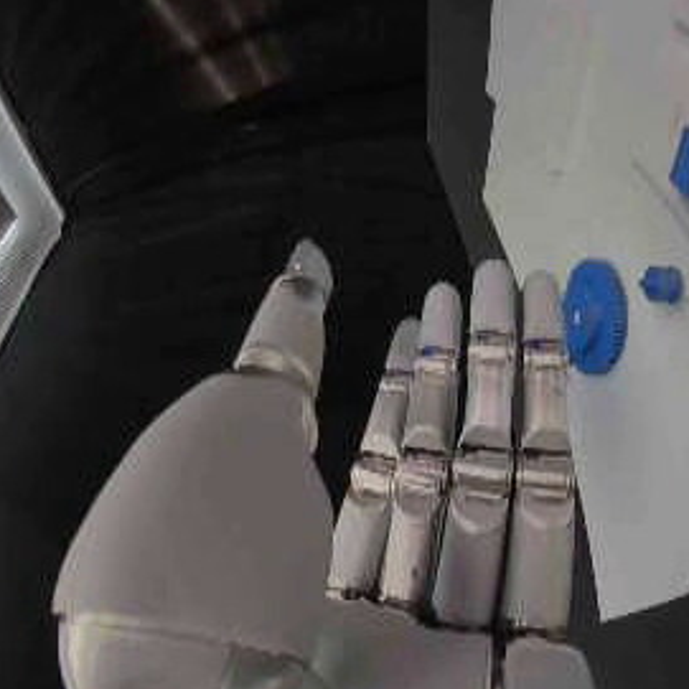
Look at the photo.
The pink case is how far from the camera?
can't see any pink case

